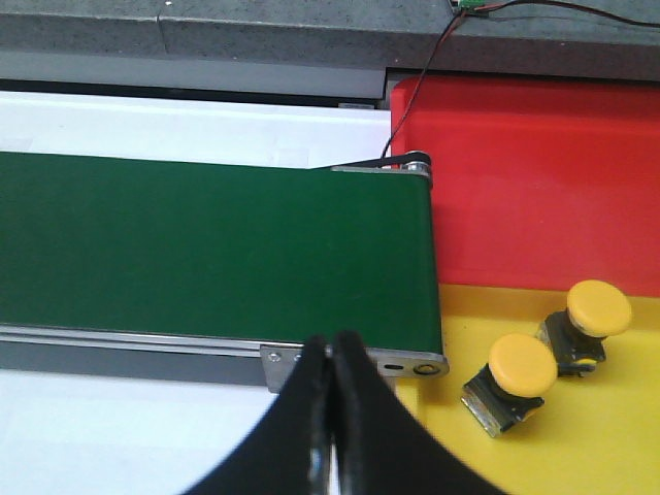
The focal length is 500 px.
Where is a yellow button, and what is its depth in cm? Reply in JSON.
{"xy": [521, 363], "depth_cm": 29.3}
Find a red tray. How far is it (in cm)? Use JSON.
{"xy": [547, 167], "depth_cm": 50.0}
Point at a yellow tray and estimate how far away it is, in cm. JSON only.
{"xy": [592, 440], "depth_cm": 33.8}
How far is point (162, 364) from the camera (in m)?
0.354
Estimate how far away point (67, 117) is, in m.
0.545
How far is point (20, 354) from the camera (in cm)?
35.7
